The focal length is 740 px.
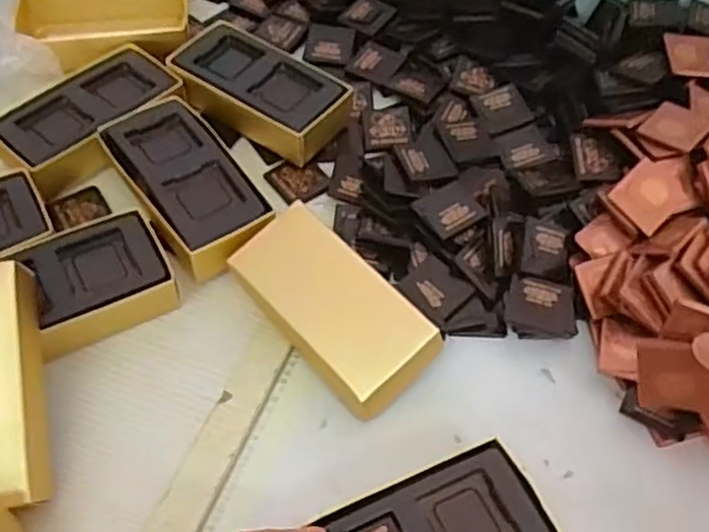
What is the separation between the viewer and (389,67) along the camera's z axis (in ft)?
1.779

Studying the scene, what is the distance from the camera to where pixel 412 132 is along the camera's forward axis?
19.70 inches

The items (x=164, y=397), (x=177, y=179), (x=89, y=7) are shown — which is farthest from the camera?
(x=89, y=7)

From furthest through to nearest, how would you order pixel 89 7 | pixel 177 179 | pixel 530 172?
pixel 89 7
pixel 530 172
pixel 177 179

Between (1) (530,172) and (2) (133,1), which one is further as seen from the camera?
(2) (133,1)

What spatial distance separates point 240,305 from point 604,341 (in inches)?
8.13

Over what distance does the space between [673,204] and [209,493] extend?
0.306 meters

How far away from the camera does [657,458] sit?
0.390m

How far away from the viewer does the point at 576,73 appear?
0.515 m

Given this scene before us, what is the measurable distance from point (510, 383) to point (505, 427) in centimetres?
2.7

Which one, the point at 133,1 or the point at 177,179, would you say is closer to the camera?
the point at 177,179

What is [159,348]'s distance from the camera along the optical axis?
0.411 meters

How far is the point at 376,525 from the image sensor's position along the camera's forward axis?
0.330 meters

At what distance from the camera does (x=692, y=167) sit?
1.476 feet

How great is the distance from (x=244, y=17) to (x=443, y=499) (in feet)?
1.303

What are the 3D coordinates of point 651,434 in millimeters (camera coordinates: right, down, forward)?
(157, 90, 396)

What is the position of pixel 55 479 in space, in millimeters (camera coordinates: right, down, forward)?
(-144, 103, 355)

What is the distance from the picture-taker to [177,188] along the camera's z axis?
16.81 inches

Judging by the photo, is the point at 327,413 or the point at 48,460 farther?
the point at 327,413

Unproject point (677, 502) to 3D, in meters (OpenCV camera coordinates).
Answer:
(0.163, 0.120, 0.377)

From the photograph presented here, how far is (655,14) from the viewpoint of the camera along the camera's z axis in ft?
1.700

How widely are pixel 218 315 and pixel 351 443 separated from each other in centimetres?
10.6

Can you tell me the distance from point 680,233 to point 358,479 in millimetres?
229
